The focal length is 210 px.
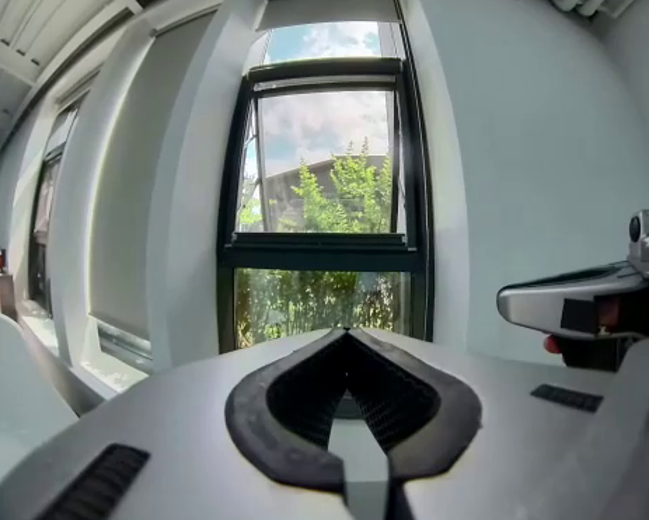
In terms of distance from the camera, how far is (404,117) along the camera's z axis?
26.76 inches

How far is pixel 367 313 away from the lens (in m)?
0.88

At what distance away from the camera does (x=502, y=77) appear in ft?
1.18

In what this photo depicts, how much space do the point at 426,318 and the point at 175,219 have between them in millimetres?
827

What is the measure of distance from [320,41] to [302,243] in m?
1.16

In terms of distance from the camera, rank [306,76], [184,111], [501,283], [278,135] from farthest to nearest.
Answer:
[278,135], [306,76], [184,111], [501,283]

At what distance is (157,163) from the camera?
1.732ft

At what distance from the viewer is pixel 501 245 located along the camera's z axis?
1.323 feet

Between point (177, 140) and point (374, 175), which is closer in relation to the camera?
point (177, 140)

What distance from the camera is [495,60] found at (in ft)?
1.17

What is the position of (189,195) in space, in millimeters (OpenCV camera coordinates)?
(-418, -185, 584)

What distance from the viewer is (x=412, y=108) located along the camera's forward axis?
650 mm

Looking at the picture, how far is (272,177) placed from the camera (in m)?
0.92

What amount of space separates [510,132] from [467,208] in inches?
10.61

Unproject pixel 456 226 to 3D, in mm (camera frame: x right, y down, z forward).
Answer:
(338, -79, 481)

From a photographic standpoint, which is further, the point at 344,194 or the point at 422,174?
the point at 344,194

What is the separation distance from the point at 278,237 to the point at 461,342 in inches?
25.79

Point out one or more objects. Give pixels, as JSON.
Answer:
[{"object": "window", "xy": [325, 241]}, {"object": "pale band", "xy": [334, 9]}]
